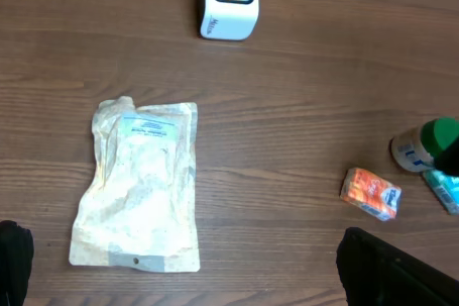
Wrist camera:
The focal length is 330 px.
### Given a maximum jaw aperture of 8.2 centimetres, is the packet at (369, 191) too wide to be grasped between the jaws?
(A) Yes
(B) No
(B)

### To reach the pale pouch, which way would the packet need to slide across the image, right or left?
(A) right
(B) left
(B)

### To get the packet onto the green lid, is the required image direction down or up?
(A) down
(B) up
(B)

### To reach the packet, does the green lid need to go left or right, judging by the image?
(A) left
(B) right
(A)

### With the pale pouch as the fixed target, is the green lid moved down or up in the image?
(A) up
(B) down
(B)

